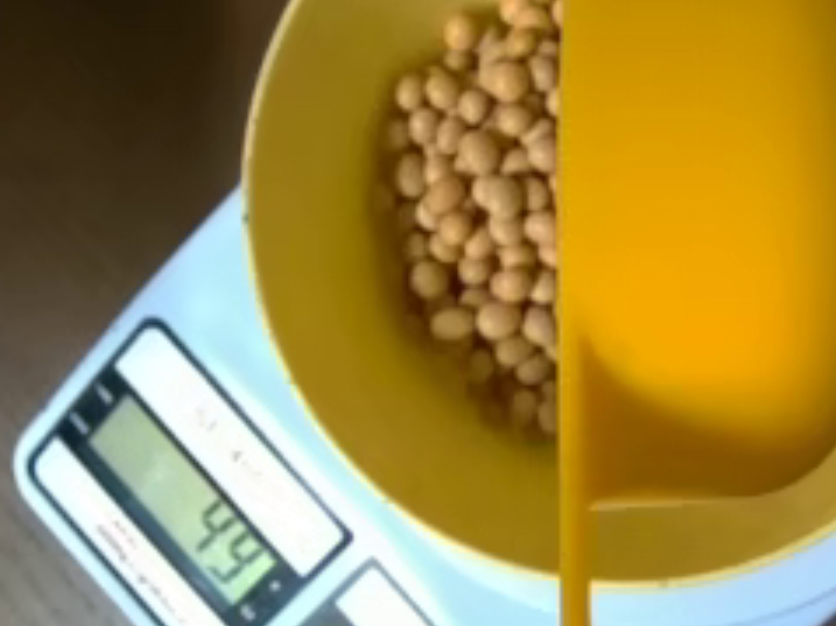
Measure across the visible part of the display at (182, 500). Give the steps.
Actual span ~ 5.0 cm
Endpoints: (109, 415), (253, 582)
Span in pixels = sqrt((253 - 109)**2 + (582 - 415)**2) = 221 px
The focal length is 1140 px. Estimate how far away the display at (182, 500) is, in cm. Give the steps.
Distance from the camera = focal length * actual span / span in pixels = 1140 * 5.0 / 221 = 25.8 cm
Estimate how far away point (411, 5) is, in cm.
19.0
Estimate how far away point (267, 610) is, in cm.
26.0
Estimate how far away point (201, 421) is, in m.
0.254
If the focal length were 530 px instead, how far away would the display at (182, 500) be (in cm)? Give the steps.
Distance from the camera = focal length * actual span / span in pixels = 530 * 5.0 / 221 = 12.0 cm
